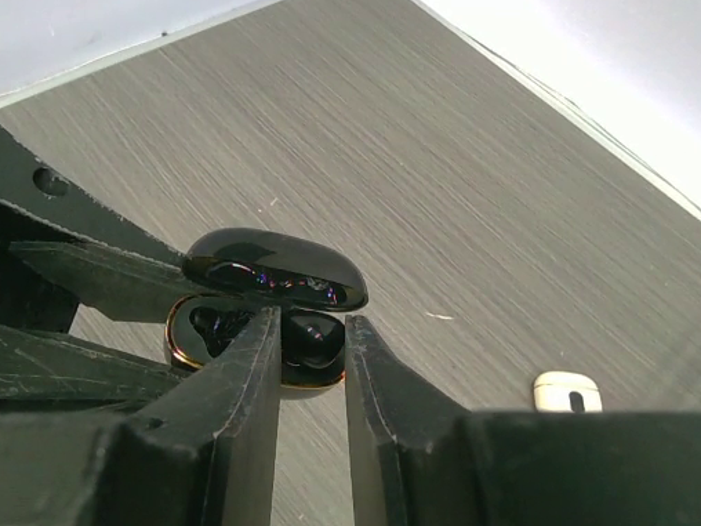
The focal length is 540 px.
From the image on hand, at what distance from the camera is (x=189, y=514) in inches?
2.15

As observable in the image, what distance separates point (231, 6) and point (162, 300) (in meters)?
0.620

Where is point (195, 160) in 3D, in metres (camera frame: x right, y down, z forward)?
(-0.150, -0.099, 0.514)

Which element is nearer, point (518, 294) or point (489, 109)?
point (518, 294)

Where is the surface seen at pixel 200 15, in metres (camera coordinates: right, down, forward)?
(-0.193, -0.319, 0.684)

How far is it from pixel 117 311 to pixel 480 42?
688 mm

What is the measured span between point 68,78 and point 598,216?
57.2cm

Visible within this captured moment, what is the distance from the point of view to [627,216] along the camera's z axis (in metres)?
0.589

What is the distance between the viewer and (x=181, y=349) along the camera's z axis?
145mm

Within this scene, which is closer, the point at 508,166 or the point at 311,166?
the point at 311,166

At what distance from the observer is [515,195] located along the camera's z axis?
22.57 inches

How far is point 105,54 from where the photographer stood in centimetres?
62.1

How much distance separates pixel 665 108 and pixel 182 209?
538 millimetres

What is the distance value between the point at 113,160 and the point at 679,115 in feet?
1.975

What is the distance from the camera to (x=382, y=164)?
559mm

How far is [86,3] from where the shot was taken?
0.568 m

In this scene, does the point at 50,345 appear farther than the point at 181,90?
No

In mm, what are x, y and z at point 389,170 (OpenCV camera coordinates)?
(40, -95, 556)

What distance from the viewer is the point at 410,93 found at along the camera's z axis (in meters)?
0.627

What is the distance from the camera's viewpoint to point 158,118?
534 millimetres

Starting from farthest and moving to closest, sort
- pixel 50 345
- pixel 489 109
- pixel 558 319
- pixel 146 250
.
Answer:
pixel 489 109 → pixel 558 319 → pixel 146 250 → pixel 50 345

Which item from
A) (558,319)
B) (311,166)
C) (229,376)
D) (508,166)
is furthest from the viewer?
(508,166)

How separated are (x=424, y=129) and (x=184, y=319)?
496 mm
